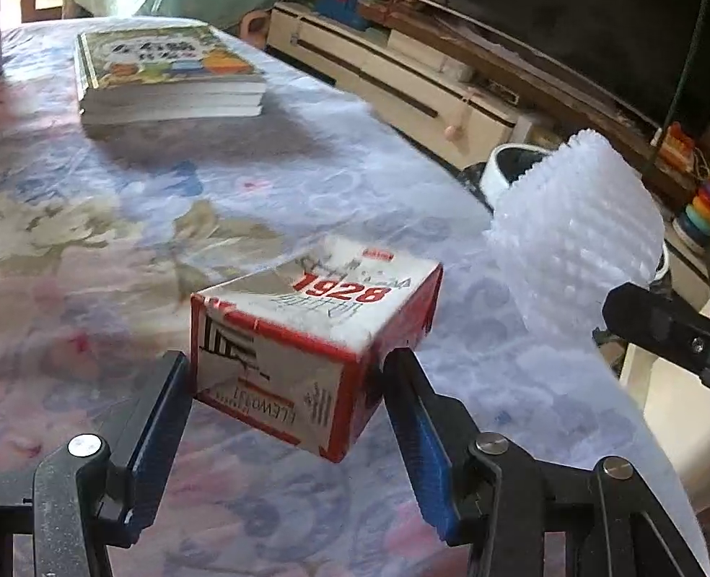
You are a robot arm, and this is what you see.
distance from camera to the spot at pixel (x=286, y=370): 91 mm
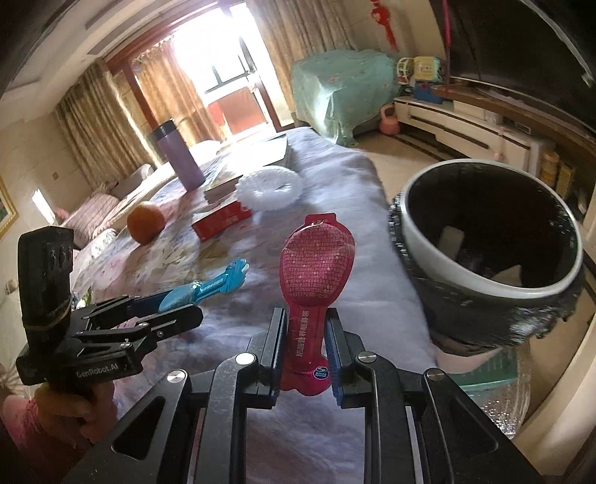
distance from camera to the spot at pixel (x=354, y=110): 1452 mm
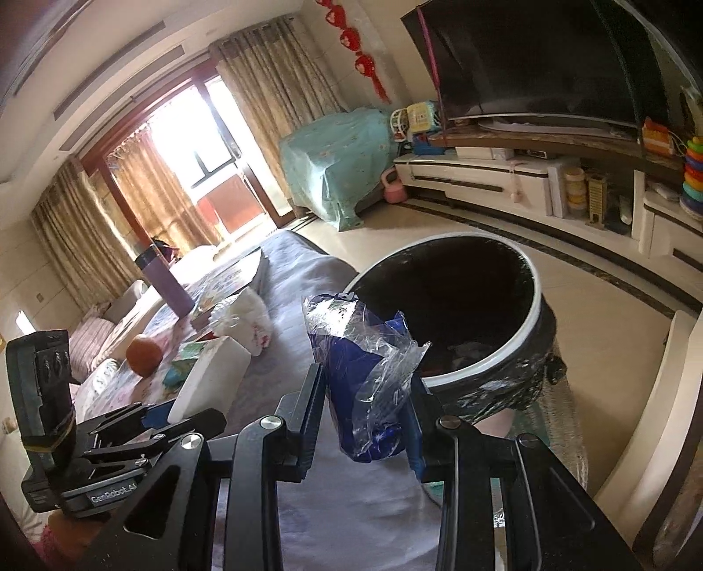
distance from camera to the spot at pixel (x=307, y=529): 145 mm
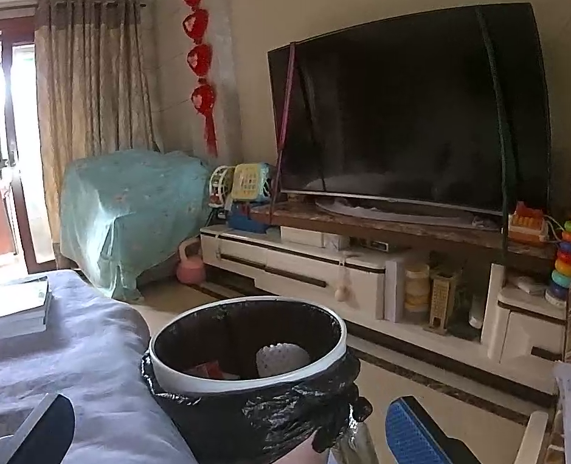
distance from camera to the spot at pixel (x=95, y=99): 2439 mm
